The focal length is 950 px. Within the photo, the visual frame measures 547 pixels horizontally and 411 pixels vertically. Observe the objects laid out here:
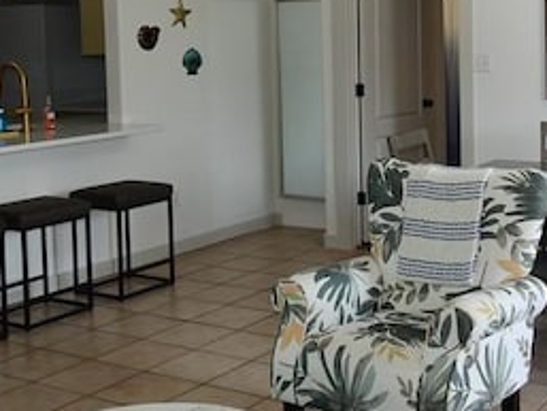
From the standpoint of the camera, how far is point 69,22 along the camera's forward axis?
24.3ft

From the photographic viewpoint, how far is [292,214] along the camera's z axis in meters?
7.13

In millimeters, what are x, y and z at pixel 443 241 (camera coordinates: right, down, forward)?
(616, 129, 3442)

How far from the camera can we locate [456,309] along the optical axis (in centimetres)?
296

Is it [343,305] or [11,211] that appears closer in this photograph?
[343,305]

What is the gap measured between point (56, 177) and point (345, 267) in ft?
8.67

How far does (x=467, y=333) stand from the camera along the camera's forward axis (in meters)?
2.93

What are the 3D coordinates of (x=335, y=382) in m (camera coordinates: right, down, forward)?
(0.20, 0.55, 3.07)

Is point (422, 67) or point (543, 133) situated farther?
point (422, 67)

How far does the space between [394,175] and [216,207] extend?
3217 millimetres

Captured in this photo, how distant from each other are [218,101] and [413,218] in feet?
10.9

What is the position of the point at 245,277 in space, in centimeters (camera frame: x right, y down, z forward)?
(-16, 42, 579)

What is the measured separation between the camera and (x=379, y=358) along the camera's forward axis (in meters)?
2.99

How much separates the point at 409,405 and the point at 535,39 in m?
3.05

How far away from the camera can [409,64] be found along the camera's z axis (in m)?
6.61

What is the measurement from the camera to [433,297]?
3425mm

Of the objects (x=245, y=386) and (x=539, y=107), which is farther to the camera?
(x=539, y=107)

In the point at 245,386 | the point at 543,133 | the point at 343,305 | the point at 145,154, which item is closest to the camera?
the point at 343,305

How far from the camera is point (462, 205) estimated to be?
3.44m

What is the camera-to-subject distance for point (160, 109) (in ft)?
20.3

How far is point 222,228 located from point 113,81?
141cm

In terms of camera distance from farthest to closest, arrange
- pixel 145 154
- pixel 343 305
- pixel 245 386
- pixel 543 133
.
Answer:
1. pixel 145 154
2. pixel 543 133
3. pixel 245 386
4. pixel 343 305

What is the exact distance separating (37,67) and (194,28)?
148 centimetres
